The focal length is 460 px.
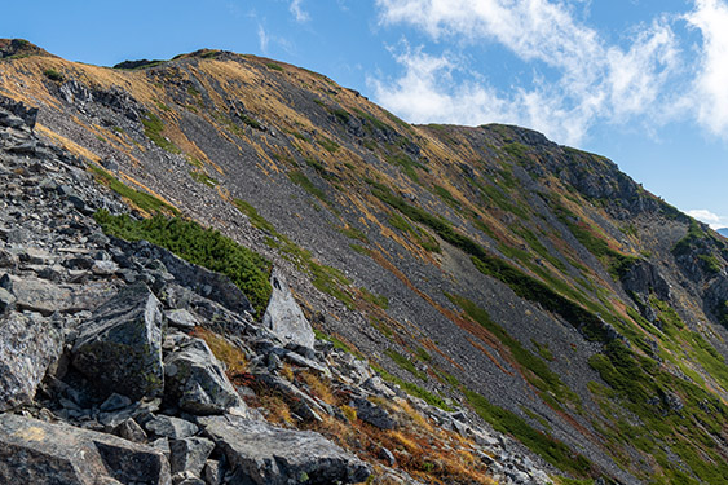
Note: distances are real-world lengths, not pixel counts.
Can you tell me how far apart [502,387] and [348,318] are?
25.5m

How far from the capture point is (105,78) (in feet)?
260

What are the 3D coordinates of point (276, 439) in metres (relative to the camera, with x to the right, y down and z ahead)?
(-2.26, 5.06, 11.31)

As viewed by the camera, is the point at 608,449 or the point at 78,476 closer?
the point at 78,476

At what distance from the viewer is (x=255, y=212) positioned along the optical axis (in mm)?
62924

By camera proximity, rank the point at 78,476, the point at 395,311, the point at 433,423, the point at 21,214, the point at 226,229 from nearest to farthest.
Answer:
the point at 78,476
the point at 21,214
the point at 433,423
the point at 226,229
the point at 395,311

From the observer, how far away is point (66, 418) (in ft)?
31.5

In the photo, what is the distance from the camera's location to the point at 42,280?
1445 centimetres

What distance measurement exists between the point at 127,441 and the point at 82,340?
11.2 feet

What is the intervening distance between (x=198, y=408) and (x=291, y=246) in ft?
152

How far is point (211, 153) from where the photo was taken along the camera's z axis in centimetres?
7874

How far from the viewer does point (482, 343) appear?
68946 millimetres

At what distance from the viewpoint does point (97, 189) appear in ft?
90.8

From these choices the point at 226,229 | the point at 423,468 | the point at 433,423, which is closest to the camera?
the point at 423,468

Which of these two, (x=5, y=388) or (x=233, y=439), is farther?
(x=233, y=439)

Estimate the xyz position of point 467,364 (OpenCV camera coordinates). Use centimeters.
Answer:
(1362, 1615, 5877)

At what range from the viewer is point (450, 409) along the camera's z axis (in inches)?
1284

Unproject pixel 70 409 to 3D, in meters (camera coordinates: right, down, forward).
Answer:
(-6.50, 3.71, 9.89)

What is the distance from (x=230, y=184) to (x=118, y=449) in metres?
64.8

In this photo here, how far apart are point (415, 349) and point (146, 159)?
38581 mm

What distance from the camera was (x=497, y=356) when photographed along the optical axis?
67882 millimetres

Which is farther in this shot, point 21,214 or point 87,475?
point 21,214

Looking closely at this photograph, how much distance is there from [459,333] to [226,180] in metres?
42.0
